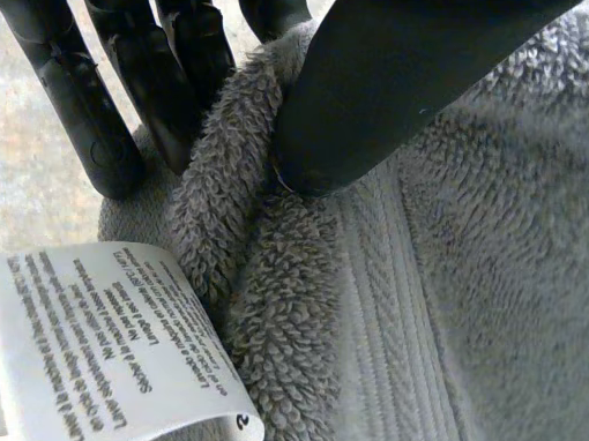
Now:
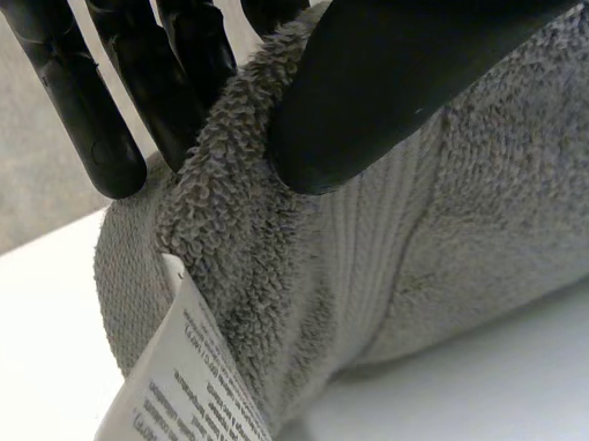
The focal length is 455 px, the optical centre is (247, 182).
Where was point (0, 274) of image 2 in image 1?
out of view
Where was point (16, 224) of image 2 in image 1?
[0, 413]
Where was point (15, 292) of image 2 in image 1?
out of view
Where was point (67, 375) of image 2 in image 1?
out of view
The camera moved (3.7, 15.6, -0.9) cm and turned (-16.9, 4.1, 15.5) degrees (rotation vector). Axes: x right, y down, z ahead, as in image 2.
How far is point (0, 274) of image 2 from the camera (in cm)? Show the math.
Same point in image 1: out of view, so can't triangulate
Depth ≈ 63.4 cm
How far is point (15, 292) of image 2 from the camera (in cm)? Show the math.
Same point in image 1: out of view, so can't triangulate
Depth ≈ 56.3 cm
